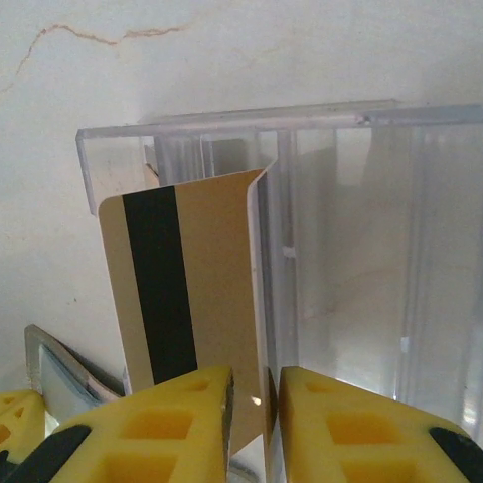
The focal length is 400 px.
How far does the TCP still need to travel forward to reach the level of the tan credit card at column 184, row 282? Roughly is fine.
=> Approx. 16 millimetres
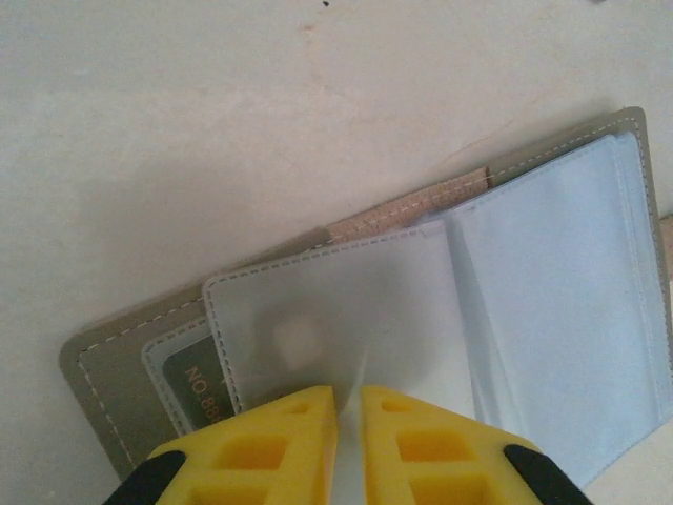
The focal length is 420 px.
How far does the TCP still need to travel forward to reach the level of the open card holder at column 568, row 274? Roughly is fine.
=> Approx. 31 millimetres
